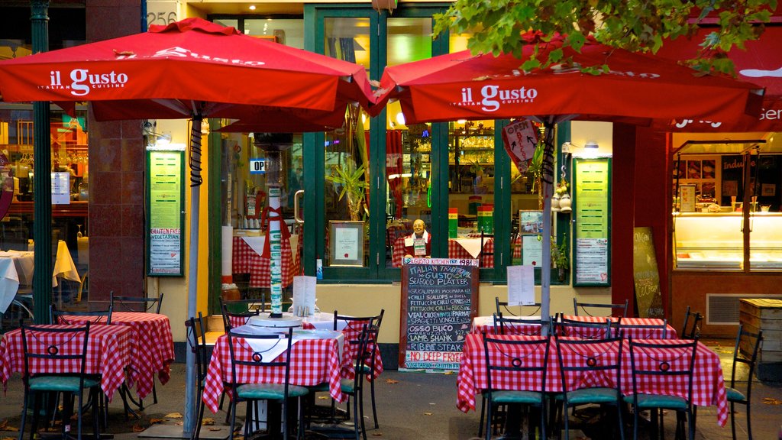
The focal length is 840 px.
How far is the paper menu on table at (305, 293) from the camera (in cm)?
771.5
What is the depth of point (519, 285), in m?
7.453
